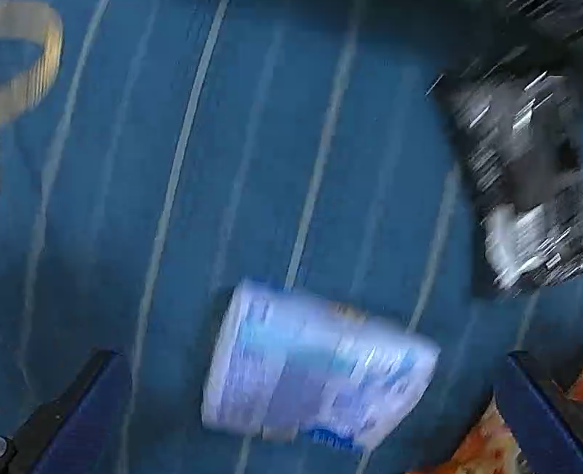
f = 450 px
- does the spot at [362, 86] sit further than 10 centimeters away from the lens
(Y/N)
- Y
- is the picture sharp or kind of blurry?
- pretty blurry
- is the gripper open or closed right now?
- open, fingers wide apart
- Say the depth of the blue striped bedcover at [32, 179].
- 19.7 centimeters
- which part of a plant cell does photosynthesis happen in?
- the chloroplast
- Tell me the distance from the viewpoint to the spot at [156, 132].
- 19.9 centimeters
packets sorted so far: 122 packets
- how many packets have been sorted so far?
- 122 packets have been sorted so far.
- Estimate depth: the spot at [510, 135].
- 19.7 centimeters
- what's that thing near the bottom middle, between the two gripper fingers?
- a shiny whitish-purple packet
